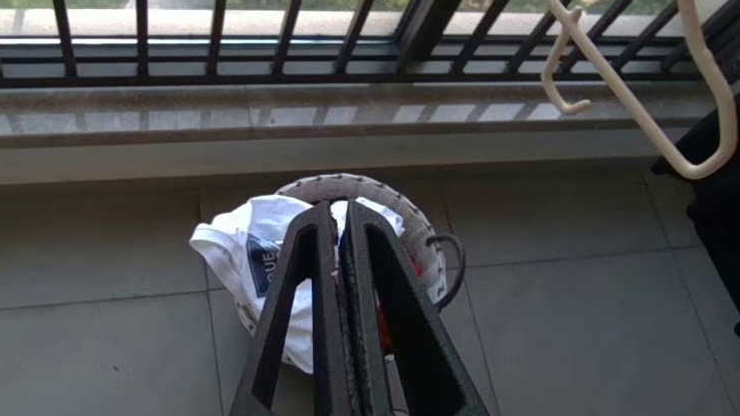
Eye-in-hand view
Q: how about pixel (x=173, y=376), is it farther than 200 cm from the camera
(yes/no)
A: no
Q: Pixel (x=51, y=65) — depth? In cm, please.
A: Around 109.7 cm.
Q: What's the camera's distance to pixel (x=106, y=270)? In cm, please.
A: It's about 129.4 cm away.
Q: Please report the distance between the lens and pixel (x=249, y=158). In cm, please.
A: Somewhere near 136.1 cm.
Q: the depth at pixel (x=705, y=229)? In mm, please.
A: About 1165 mm from the camera.
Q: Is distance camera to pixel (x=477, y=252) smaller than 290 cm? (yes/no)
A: yes
